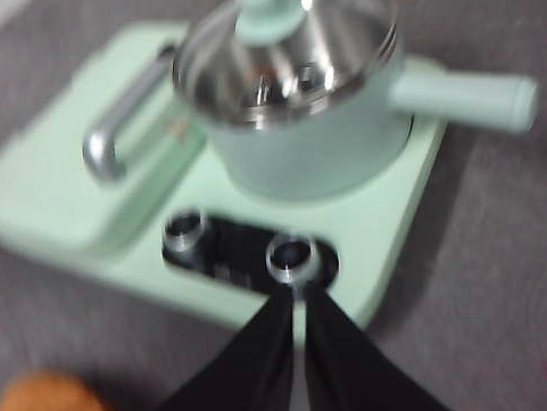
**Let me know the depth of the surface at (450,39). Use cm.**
50.2 cm

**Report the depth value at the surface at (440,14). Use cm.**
53.3 cm

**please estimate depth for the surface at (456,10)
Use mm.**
527 mm

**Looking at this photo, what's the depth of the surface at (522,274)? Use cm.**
33.8 cm

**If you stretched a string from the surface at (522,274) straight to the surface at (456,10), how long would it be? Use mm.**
317 mm

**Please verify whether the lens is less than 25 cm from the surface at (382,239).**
nope

